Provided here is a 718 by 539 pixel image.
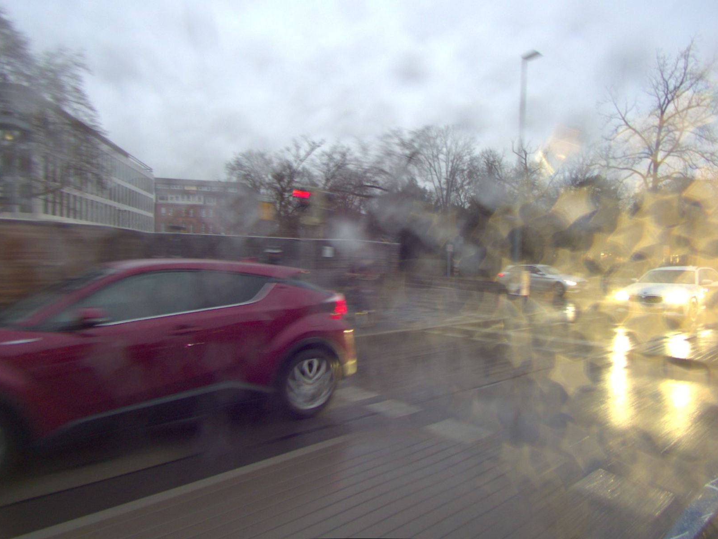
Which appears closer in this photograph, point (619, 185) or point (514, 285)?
point (514, 285)

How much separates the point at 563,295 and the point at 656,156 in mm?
29377

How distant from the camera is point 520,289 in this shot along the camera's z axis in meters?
15.8

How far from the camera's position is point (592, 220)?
121 feet

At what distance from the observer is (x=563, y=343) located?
8.25 m

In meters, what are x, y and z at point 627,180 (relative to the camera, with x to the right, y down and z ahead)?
(25.72, -8.16, 42.35)

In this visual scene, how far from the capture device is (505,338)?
863cm

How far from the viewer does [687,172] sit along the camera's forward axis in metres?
40.6

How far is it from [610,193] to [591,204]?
2120 millimetres

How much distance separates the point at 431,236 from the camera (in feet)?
169

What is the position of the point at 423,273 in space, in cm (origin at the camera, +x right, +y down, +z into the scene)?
(641, 36, 4382)

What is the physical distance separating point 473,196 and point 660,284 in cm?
3633

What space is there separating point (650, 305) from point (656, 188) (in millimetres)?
40466

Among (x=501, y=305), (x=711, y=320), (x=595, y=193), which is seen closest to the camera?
(x=711, y=320)

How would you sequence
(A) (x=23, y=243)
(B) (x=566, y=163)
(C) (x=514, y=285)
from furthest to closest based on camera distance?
1. (B) (x=566, y=163)
2. (C) (x=514, y=285)
3. (A) (x=23, y=243)

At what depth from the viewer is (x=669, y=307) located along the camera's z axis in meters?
11.9

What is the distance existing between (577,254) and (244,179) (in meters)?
35.4

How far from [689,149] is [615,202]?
9705 millimetres

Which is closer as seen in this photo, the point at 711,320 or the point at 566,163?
the point at 711,320

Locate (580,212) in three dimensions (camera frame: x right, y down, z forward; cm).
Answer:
(1909, -472, 3800)

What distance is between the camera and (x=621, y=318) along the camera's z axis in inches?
490

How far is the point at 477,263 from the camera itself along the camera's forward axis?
40466mm

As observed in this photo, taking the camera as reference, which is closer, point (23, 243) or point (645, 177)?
point (23, 243)
